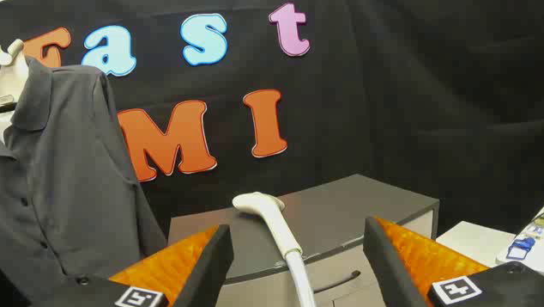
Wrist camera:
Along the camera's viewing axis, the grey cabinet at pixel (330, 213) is 56.8cm out.
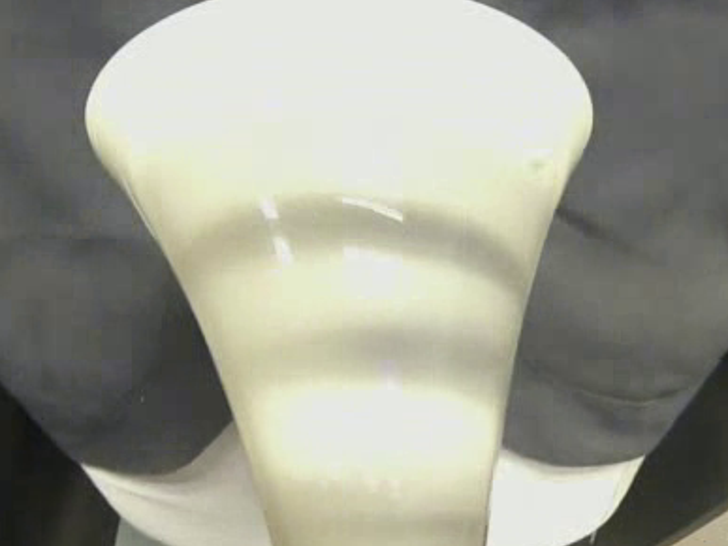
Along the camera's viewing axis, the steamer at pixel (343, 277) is 10.6cm out.
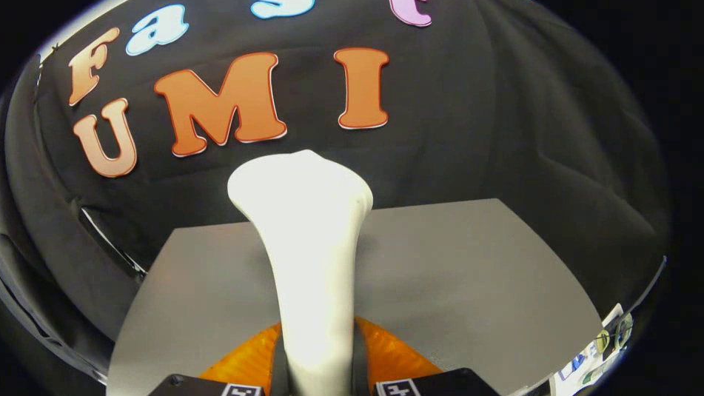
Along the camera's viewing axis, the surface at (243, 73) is 50.0cm out.
